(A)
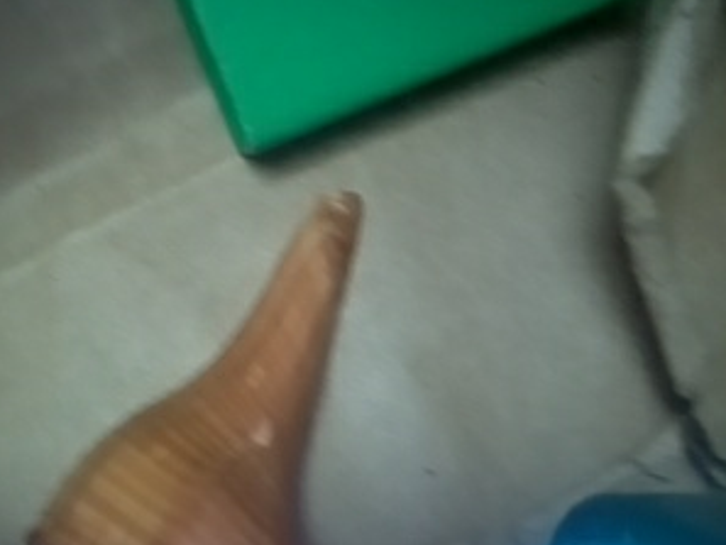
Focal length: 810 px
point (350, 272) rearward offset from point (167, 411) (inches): 0.8
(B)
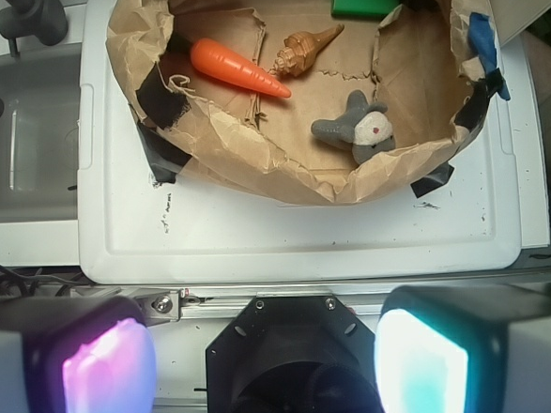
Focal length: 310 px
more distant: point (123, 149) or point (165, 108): point (123, 149)
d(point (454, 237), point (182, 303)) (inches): 10.0
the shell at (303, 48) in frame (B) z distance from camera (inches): 10.1
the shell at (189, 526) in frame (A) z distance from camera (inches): 3.2
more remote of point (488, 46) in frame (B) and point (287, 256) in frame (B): point (287, 256) in frame (B)
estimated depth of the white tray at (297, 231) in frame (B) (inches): 11.0
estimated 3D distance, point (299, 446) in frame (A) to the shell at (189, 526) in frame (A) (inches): 0.9
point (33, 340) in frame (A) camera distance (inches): 4.2
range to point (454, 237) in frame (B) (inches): 11.2
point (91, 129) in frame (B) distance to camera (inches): 10.9
